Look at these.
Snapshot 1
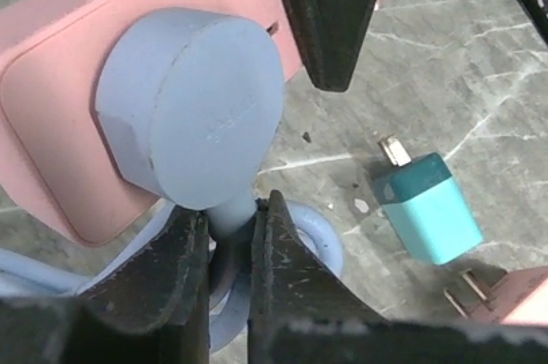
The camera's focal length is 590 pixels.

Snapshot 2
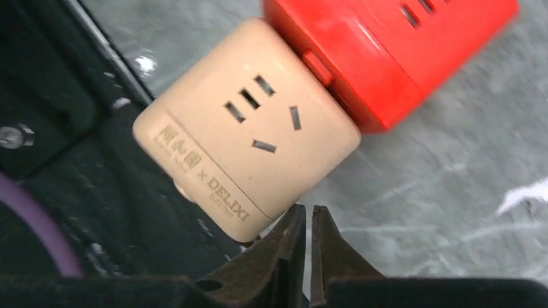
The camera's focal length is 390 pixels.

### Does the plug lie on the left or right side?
Right.

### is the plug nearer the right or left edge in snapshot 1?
Right.

